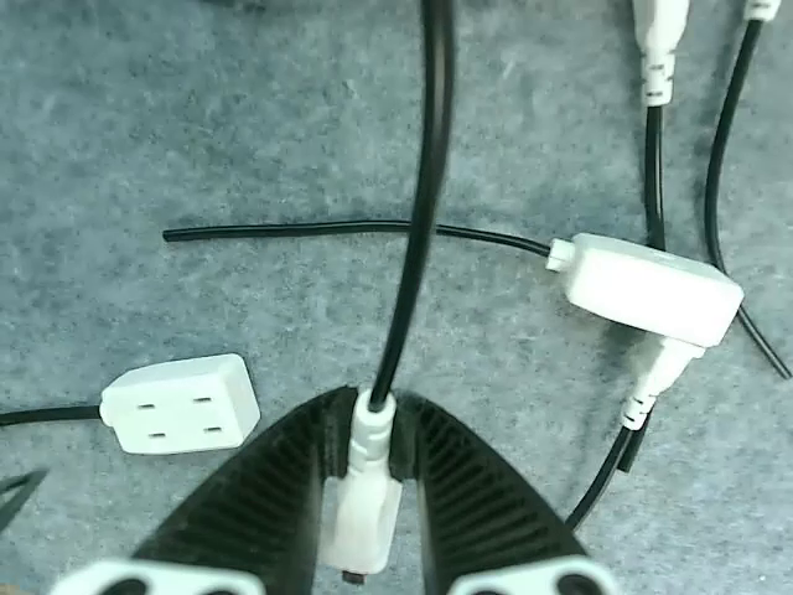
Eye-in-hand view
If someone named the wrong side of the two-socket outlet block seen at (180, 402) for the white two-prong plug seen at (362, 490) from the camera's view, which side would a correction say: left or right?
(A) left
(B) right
B
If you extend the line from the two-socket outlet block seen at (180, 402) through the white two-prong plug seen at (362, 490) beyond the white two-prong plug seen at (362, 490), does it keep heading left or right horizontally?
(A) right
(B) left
A
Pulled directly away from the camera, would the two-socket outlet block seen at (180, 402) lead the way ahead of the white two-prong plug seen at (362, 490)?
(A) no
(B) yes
B
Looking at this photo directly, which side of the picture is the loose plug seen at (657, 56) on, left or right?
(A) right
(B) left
A
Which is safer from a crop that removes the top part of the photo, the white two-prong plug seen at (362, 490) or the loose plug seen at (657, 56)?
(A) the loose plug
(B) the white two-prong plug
B
